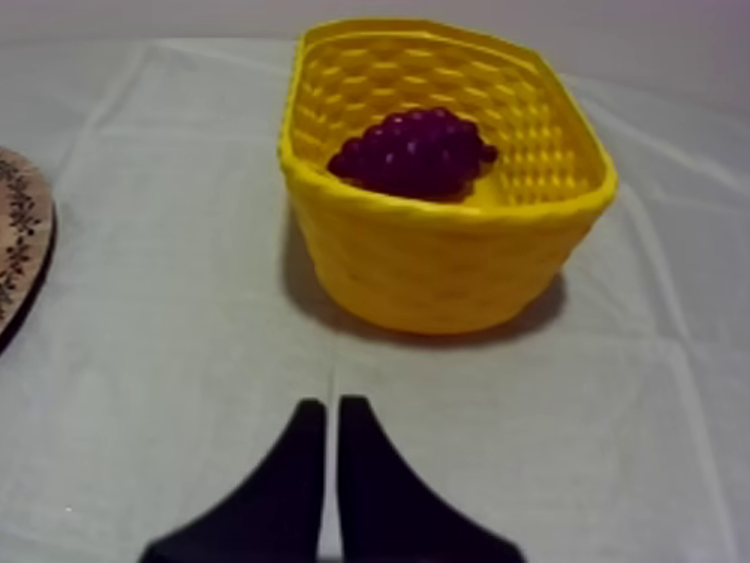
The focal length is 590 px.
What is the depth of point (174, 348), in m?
0.308
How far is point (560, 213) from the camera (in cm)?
25.1
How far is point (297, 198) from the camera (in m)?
0.277
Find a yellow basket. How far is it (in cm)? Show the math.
Location: (434, 267)
Endpoints: (280, 149), (599, 212)
Apparent size = √((599 − 280)² + (212 − 149)²) = 325 px
Real size ≈ 15.4 cm
Distance from the camera = focal length × real size ÷ apparent size = 590 × 15.4 ÷ 325 = 28.0 cm
